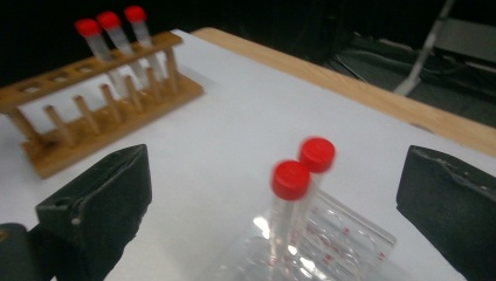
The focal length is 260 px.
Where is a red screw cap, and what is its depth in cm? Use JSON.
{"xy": [135, 14], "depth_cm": 31.9}
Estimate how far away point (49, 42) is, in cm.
94.3
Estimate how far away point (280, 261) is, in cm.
15.9
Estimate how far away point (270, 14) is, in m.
1.424
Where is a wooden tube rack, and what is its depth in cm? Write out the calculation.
Position in the image: (57, 148)
Edges: (23, 133), (174, 57)
Apparent size = √((174 - 23)² + (133 - 57)²) = 169 px
Actual size ≈ 20.9 cm
Distance from the camera = focal length × actual size / apparent size = 260 × 20.9 / 169 = 32.2 cm
